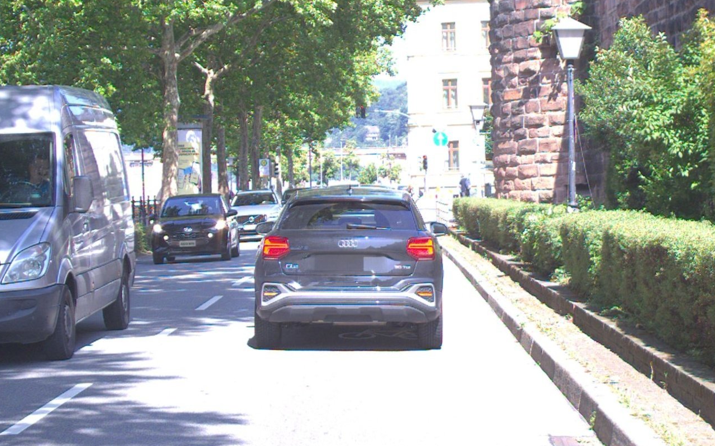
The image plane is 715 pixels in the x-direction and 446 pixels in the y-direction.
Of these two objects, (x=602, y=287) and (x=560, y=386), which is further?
(x=602, y=287)

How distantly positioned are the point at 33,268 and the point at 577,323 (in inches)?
207

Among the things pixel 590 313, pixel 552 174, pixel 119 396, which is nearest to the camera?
pixel 119 396

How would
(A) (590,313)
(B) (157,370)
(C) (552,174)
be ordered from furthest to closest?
(C) (552,174)
(A) (590,313)
(B) (157,370)

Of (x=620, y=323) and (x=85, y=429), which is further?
(x=620, y=323)

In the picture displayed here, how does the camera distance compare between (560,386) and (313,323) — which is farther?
(313,323)

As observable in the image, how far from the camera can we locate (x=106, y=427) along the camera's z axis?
12.2 m

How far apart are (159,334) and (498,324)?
369 centimetres

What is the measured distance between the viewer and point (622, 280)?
1731 centimetres

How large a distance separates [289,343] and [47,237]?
241 cm

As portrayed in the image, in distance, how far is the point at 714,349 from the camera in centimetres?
1316

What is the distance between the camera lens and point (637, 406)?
11.9 m

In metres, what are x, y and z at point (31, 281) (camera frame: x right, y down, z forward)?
(-2.85, 0.51, 16.81)

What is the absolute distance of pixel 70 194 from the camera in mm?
18596

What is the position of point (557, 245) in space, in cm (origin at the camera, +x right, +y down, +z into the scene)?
(253, 28, 2414)

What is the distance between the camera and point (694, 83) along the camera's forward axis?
1447 inches

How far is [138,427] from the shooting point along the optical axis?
12.1 metres

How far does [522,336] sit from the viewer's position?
19.6 m

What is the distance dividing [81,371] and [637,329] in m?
4.68

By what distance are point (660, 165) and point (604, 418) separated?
33.0 meters

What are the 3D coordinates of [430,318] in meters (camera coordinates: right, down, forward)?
(0.65, 0.85, 17.13)

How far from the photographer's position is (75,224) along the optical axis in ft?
57.0

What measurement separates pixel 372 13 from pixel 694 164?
108ft
